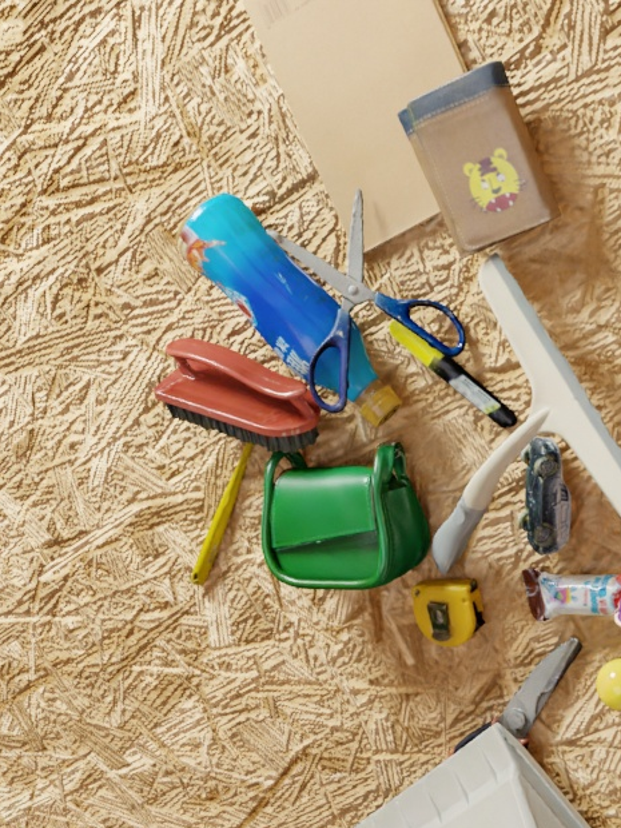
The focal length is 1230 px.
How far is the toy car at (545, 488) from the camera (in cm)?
92.4
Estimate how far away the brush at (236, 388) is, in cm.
99.8
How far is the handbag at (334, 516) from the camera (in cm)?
100.4
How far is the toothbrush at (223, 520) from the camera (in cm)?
108.3
